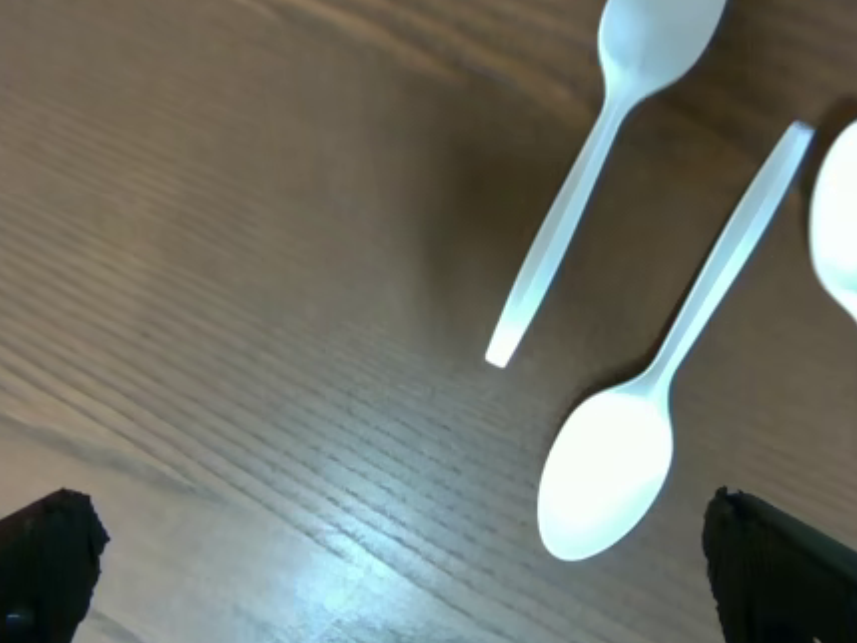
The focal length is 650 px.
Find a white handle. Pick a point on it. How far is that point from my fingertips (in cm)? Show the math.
Where the fingertips would meet: at (388, 528), depth ≈ 9.5 cm
White handle: at (742, 234), depth ≈ 22.3 cm
Ahead = object depth − fingertip depth = 22.3 − 9.5 = 12.8 cm
Right of the fingertips ≈ 12.1 cm
Down from the fingertips ≈ -5.6 cm
Distance = √(ahead² + right² + down²) = √(12.8² + 12.1² + (-5.6)²) = 18.5 cm
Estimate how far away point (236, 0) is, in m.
0.26
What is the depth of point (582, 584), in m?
0.23
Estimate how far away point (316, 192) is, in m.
0.25
